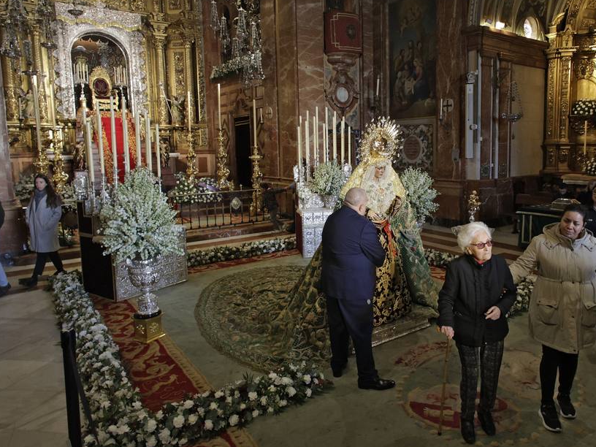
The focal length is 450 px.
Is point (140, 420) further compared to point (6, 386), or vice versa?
point (6, 386)

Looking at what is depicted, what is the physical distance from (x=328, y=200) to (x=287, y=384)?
565cm

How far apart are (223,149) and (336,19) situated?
6551 millimetres

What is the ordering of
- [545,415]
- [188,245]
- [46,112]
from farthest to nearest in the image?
[46,112], [188,245], [545,415]

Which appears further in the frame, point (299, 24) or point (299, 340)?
point (299, 24)

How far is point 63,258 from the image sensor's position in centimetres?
986

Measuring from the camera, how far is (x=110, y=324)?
243 inches

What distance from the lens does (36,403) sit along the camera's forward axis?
173 inches

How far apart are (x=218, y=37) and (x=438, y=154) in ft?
30.7

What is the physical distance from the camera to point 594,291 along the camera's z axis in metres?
3.12

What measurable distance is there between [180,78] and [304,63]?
767cm

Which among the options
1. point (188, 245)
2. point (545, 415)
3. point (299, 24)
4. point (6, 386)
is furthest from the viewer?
point (299, 24)

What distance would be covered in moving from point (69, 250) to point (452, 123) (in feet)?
30.4

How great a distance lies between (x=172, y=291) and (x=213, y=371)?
3.00 meters

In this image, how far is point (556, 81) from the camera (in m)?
12.0

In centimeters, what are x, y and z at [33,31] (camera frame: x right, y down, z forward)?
(-871, -648, 1609)

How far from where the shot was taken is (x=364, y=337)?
4.01 m

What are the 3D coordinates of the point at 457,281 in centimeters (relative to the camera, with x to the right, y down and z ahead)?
(109, 39, 300)

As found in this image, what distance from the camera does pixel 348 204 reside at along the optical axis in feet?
13.1

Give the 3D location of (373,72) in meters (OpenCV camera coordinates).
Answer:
(2.31, -4.58, 13.30)

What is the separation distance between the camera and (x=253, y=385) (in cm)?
407

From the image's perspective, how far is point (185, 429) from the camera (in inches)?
143

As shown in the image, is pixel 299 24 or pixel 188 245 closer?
pixel 188 245
